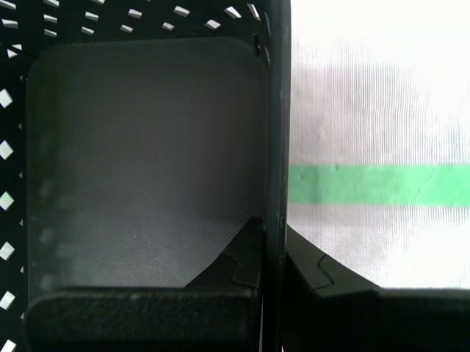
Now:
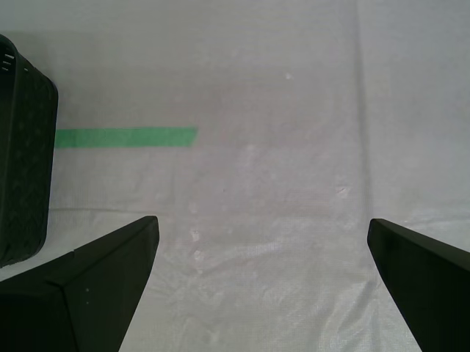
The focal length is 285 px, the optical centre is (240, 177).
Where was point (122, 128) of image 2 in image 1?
[415, 165]
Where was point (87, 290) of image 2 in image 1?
on the gripper
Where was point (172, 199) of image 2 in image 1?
out of view
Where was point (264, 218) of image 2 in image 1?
out of view
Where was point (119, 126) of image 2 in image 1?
[408, 160]
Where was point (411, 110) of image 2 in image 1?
out of view
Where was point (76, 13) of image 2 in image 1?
out of view
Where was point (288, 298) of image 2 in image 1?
out of view
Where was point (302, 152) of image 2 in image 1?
out of view
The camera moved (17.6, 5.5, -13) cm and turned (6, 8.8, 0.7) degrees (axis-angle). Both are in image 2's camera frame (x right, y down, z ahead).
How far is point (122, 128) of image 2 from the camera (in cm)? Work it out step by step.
In image 1: (415, 165)
Lens distortion: small
Corrected for the turn = (415, 165) rotated by (-6, -8.8, -0.7) degrees = (360, 193)
Disparity in x = 360 - 122 = 238 px
Pixels from centre = 360 - 240 = 120 px
Depth = (focal length * move right - pixels from centre * move ahead) / disparity = (285 * 17.6 - 120 * (-13)) / 238 = (5016 - (-1560)) / 238 = 6576 / 238 = 27.6 cm
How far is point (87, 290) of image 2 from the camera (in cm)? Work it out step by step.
In image 1: it moves with the camera, so can't triangulate
Depth by eye ~ 6.4 cm
